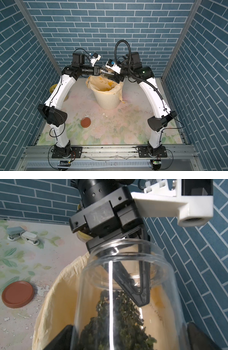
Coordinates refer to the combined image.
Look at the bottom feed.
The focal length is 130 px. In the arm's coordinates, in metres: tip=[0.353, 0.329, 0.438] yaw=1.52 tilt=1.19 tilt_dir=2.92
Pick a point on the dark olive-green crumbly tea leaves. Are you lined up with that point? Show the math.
Dark olive-green crumbly tea leaves: pixel (120, 327)
Spot straight below the gripper: (127, 328)
Offset right in the picture ≈ -0.015 m
Offset up in the picture ≈ -0.006 m
Picture right, in the arm's axes = (cos(yaw), sin(yaw)) = (cos(1.52), sin(1.52)) = (0.051, 0.999)
Picture up, in the arm's axes = (-sin(yaw), cos(yaw)) = (-0.999, 0.051)
Move = offset right · picture right + offset up · picture up = -0.015 · (0.051, 0.999) + (-0.006) · (-0.999, 0.051) = (0.005, -0.015) m
Goal = tip + move = (0.353, 0.329) + (0.005, -0.015) = (0.358, 0.314) m
Distance to move = √(0.005² + (-0.015)²) = 0.016 m
Lined up (within 0.02 m)? 0.016 < 0.02, so yes
